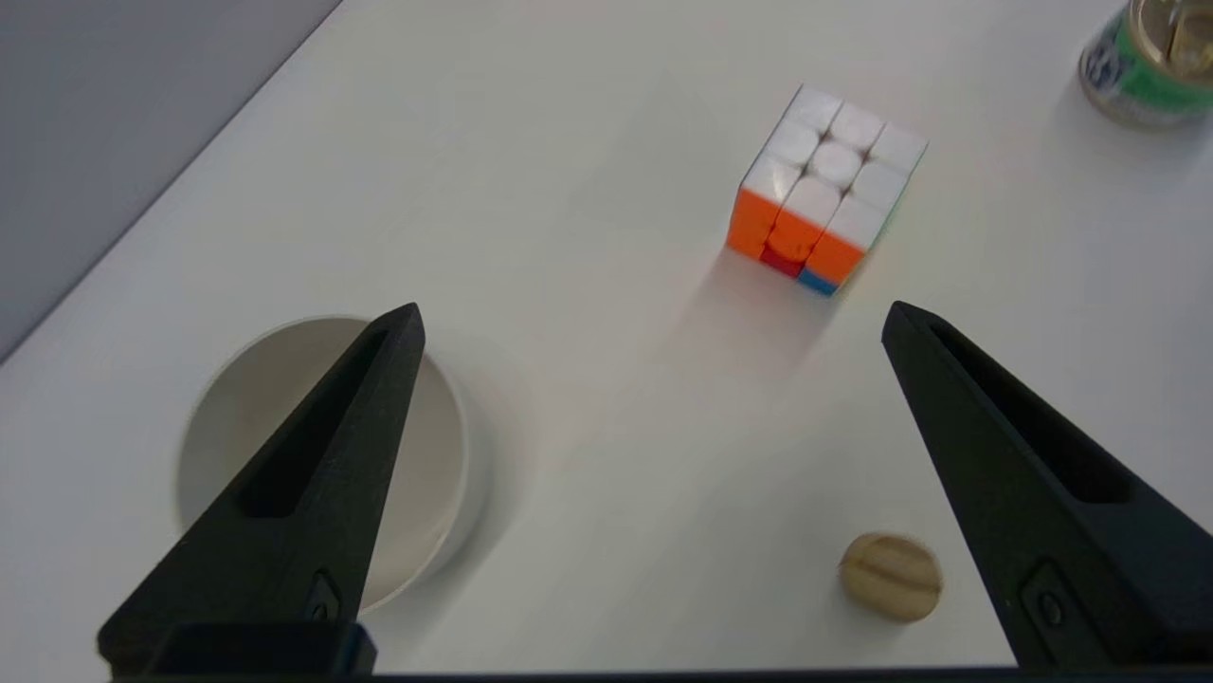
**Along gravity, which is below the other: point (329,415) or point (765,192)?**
Point (765,192).

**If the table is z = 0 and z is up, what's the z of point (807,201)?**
Roughly 5.6 centimetres.

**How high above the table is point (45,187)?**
Roughly 3.7 centimetres.

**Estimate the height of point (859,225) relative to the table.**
Roughly 5.6 centimetres.

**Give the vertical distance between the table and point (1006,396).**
Roughly 18.2 centimetres.

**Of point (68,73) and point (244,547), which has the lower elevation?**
Point (68,73).

